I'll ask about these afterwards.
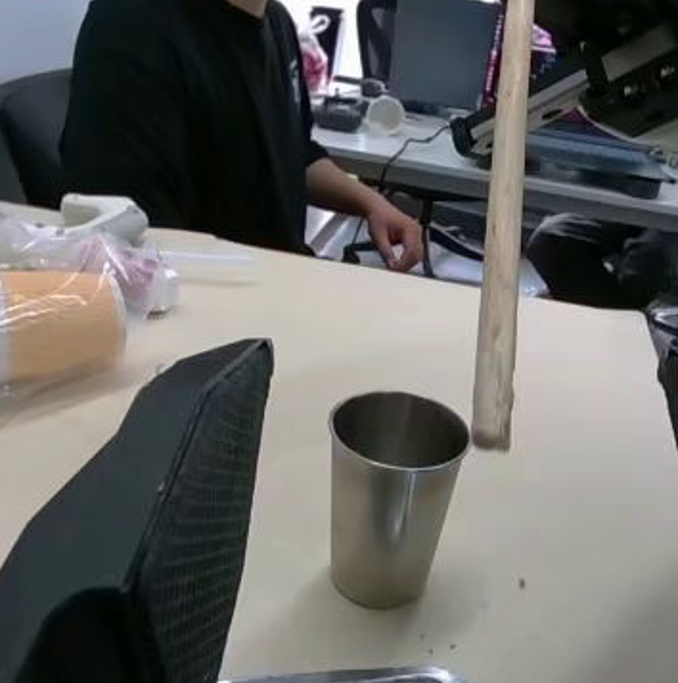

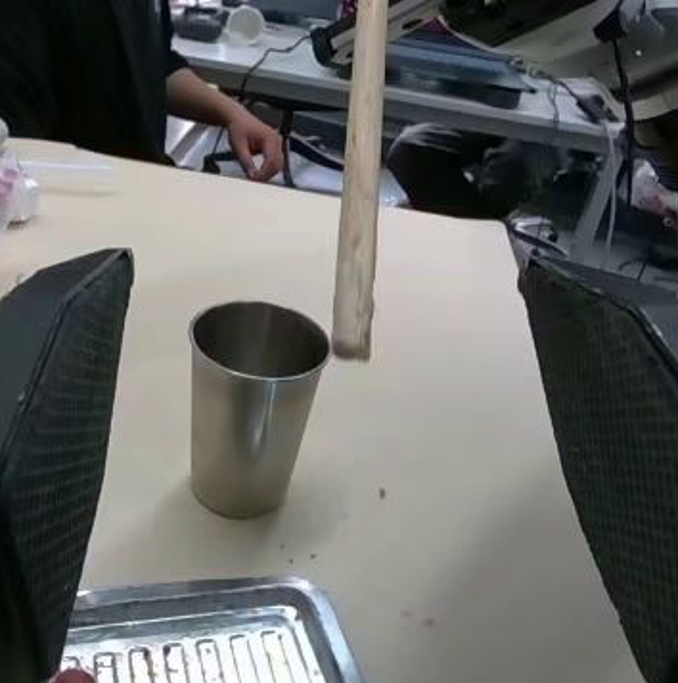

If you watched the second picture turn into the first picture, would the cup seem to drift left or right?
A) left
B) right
B) right
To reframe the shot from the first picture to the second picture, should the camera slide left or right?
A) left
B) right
B) right
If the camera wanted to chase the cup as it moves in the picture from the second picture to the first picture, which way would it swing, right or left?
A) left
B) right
B) right
